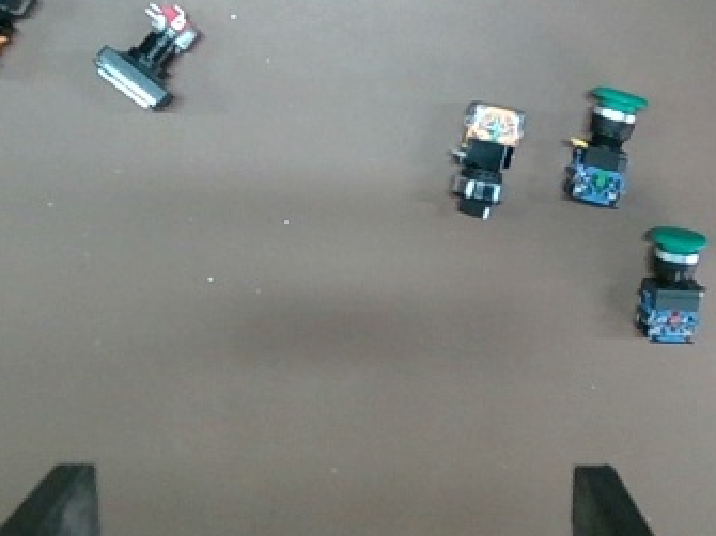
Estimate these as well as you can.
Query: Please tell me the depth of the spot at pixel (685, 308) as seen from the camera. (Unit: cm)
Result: About 57.1 cm.
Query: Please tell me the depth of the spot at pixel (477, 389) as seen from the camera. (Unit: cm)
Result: About 61.2 cm.
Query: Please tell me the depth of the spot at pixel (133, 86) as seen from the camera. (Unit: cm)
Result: About 52.8 cm.
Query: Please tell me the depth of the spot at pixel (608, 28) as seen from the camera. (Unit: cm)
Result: About 54.6 cm.
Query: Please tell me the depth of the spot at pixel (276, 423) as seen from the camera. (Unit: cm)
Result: About 61.6 cm.
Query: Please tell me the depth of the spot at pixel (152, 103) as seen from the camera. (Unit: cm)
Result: About 53.3 cm.
